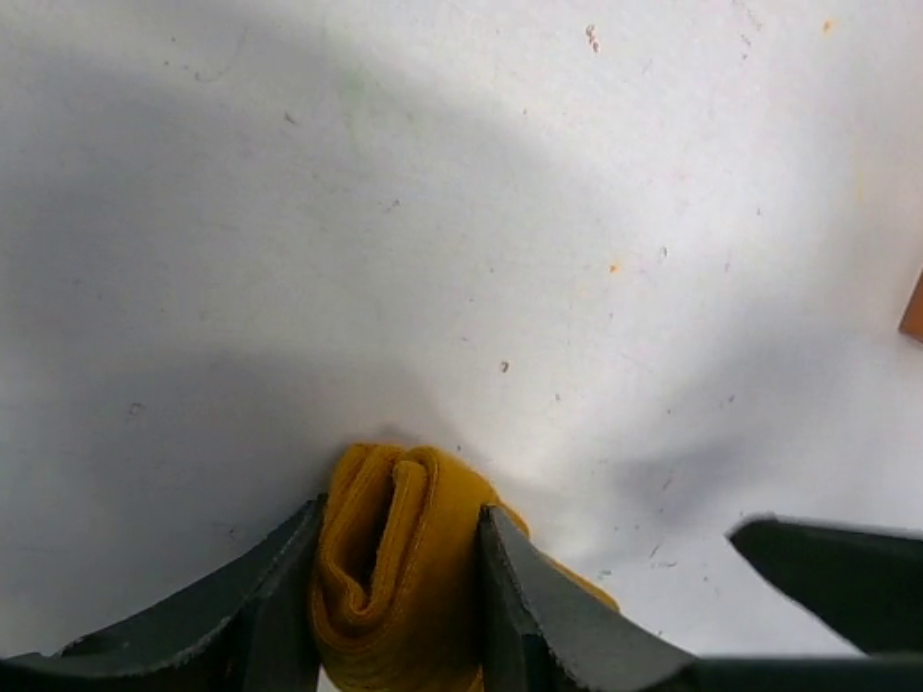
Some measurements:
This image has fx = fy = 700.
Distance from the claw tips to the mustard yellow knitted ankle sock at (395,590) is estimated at 3 centimetres.
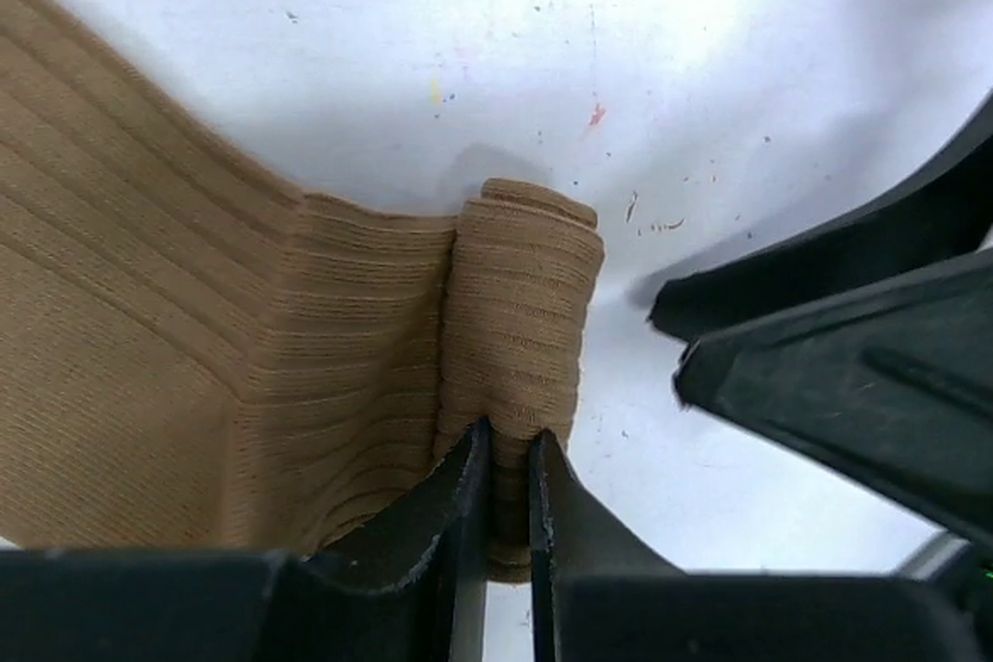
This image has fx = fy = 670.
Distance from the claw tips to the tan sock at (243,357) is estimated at 6 centimetres.
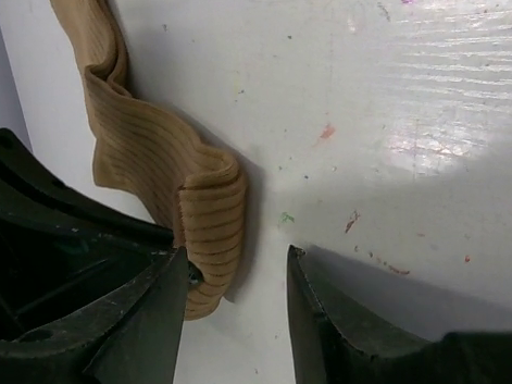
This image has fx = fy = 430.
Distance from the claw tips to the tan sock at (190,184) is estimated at 3 centimetres.
